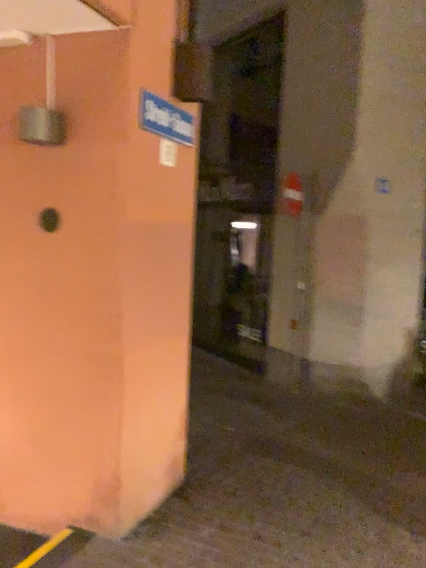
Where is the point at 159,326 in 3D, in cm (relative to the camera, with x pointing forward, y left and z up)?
(331, 32, -26)

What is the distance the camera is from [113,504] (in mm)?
3092

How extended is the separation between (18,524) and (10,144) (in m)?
2.25

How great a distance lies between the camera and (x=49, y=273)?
311 centimetres

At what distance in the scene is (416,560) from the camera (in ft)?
10.6

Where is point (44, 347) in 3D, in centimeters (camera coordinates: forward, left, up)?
(316, 97, -37)

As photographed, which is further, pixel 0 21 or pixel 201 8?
pixel 201 8

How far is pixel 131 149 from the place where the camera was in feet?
9.49

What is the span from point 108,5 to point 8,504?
9.34 feet

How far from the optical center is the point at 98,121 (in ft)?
9.58

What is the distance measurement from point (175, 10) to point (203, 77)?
460mm

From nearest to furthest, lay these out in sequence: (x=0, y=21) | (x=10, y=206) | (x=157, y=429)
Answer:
(x=0, y=21)
(x=10, y=206)
(x=157, y=429)

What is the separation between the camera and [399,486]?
423cm

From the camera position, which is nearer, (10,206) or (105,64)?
(105,64)

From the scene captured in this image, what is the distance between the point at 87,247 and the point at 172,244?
560 mm

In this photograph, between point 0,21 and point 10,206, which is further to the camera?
point 10,206

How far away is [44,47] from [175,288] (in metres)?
1.58

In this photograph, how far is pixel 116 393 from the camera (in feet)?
9.87

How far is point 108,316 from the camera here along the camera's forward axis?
298cm

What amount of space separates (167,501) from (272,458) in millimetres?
1217

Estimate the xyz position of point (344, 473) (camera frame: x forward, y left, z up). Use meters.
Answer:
(4.35, -1.03, -1.48)

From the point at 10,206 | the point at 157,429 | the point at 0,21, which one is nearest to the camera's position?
the point at 0,21

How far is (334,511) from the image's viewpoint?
12.1 feet
